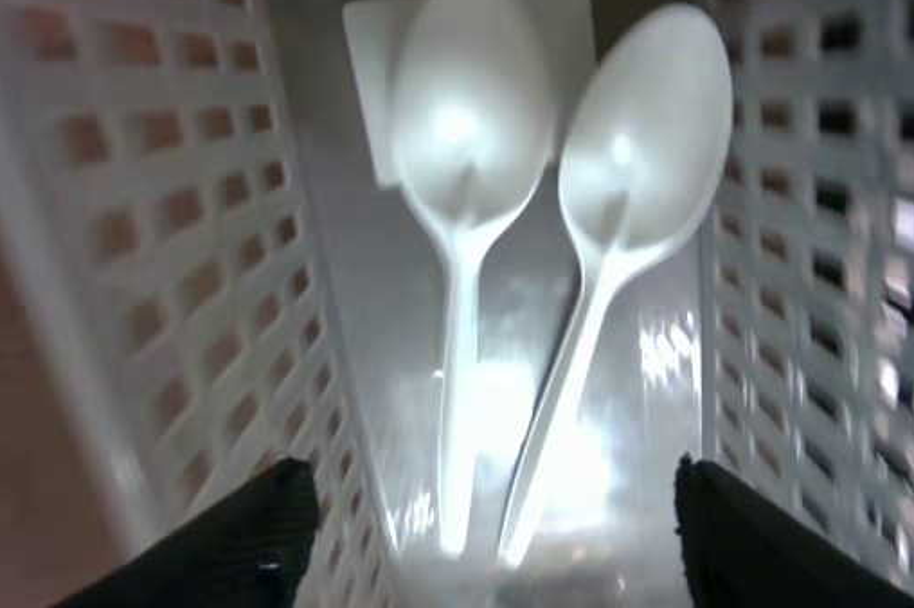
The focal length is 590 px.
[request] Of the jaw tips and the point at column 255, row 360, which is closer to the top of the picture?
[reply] The point at column 255, row 360
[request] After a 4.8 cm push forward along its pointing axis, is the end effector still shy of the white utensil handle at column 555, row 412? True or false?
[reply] True
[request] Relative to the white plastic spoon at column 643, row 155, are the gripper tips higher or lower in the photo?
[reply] Lower
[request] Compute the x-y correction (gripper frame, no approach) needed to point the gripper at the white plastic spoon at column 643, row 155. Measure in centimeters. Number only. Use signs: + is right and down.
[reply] (3.7, -3.9)
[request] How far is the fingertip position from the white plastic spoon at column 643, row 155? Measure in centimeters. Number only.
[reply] 8.5
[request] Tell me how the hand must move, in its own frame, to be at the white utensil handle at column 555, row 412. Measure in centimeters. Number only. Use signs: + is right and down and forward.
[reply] (2.1, 4.2, 7.2)
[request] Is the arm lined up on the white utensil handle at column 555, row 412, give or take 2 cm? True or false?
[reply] False
